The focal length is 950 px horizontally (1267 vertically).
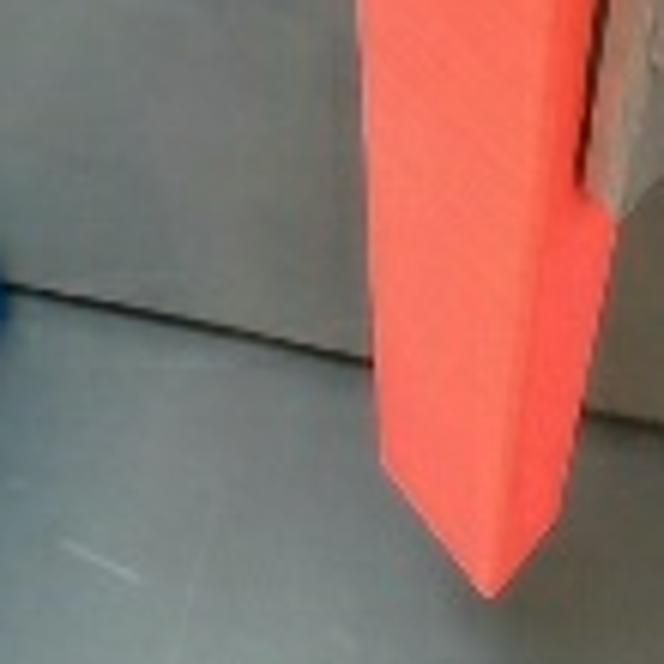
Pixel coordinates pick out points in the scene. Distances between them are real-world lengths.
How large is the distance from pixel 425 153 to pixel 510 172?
21 mm

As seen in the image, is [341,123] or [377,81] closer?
[377,81]

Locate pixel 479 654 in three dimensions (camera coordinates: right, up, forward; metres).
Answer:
(0.046, -0.074, 0.292)

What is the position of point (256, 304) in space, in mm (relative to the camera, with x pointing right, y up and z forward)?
(-25, 8, 337)

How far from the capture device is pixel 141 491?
12.91 inches

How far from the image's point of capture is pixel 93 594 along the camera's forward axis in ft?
1.032

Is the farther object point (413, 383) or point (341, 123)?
point (341, 123)

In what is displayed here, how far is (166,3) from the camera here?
0.324 m

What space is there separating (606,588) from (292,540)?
0.332 ft

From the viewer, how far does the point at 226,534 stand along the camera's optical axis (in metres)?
0.318

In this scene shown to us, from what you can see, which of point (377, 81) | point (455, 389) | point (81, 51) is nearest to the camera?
point (377, 81)

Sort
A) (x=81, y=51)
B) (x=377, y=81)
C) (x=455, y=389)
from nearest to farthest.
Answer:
(x=377, y=81) < (x=455, y=389) < (x=81, y=51)

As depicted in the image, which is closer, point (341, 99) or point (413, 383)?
point (413, 383)

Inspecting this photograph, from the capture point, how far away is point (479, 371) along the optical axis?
6.67 inches

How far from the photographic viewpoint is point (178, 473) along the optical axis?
329 mm

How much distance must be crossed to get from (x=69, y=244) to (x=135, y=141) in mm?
39

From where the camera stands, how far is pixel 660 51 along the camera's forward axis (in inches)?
4.13

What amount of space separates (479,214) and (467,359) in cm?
3.1

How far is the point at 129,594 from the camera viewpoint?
12.33 inches

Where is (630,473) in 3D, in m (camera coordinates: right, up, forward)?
(0.101, -0.036, 0.312)

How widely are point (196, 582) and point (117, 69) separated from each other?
0.132 metres

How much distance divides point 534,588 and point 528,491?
0.357 feet

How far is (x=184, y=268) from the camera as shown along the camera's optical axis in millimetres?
341
